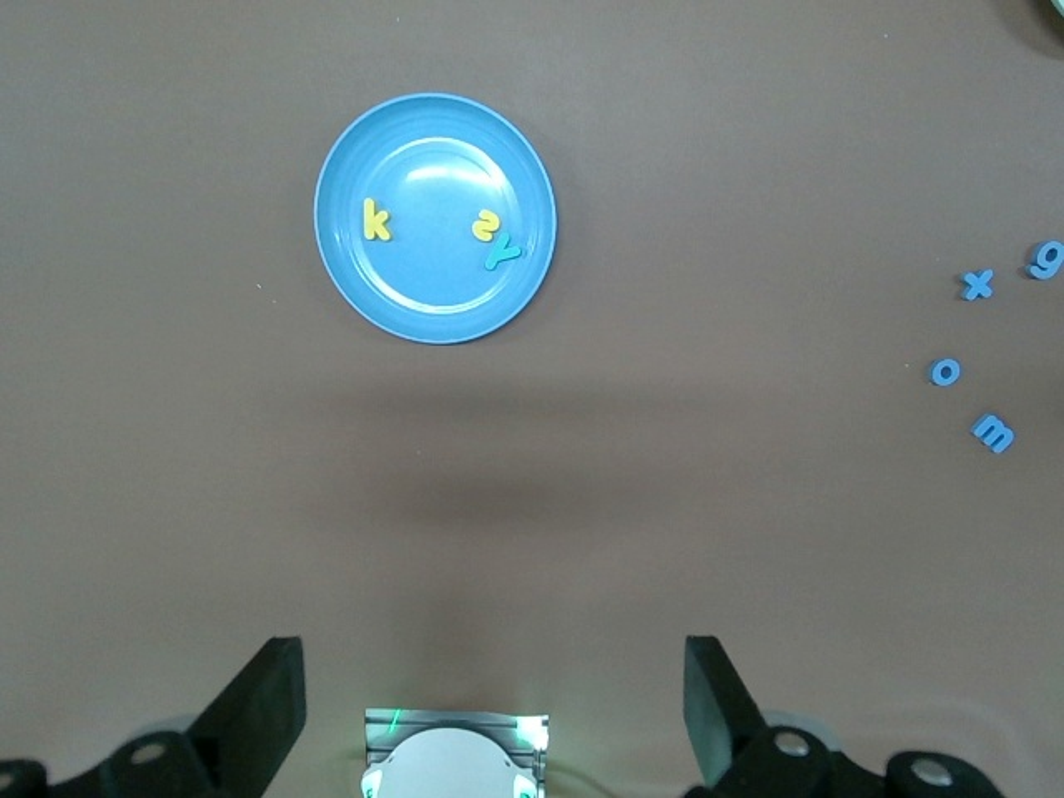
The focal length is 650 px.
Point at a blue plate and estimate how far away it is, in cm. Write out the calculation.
Location: (434, 203)
Endpoints: (347, 129), (522, 304)
Size in pixels = sqrt((522 - 347)^2 + (304 - 129)^2) = 247 px
True size: about 19.6 cm
Depth = focal length * true size / size in pixels = 650 * 19.6 / 247 = 51.6 cm
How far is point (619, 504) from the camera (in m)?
0.62
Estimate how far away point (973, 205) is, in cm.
55.0
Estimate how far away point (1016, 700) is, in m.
0.69
